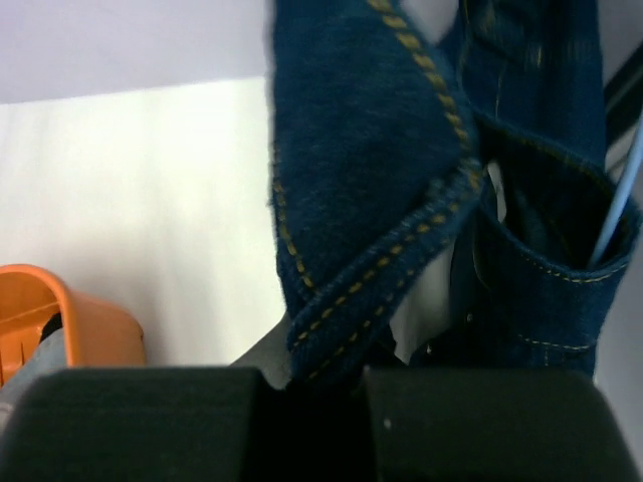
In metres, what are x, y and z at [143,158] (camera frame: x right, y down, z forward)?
(-0.286, -0.137, 0.613)

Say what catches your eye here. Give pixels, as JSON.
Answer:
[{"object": "light-blue hanger", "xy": [618, 211]}, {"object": "dark navy jeans", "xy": [362, 132]}]

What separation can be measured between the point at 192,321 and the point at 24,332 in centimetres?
22.7

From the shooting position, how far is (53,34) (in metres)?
0.544

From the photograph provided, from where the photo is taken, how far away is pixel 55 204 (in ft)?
1.997

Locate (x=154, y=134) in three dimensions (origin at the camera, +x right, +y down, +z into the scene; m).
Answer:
(-0.273, -0.178, 0.624)

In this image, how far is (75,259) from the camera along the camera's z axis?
576mm

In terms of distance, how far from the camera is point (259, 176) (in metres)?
0.578

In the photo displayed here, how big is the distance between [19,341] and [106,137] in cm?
33.0

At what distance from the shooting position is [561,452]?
1.16 inches

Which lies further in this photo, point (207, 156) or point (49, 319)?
point (207, 156)

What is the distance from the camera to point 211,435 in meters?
0.030

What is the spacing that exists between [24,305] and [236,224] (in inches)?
10.95

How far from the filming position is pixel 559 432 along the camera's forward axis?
0.099 feet

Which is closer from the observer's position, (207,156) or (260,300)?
(260,300)

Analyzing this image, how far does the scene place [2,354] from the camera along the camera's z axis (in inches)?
20.50

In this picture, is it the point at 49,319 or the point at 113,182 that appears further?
the point at 113,182

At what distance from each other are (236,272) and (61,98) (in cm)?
46.0
